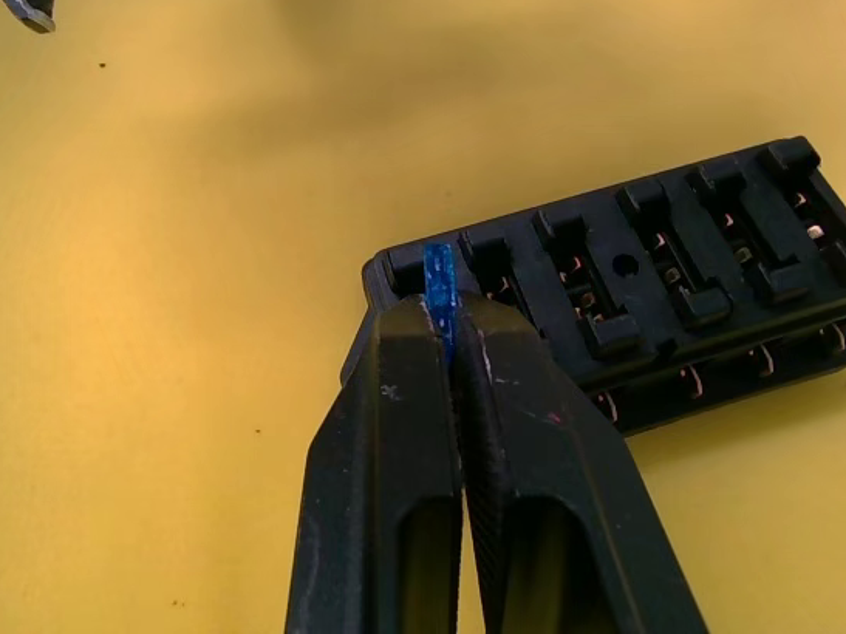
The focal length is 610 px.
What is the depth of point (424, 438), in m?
0.062
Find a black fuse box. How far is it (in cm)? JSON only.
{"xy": [687, 289], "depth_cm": 11.2}
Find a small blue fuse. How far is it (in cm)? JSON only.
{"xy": [440, 263], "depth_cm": 10.1}
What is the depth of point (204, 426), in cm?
12.6
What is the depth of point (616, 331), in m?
0.106
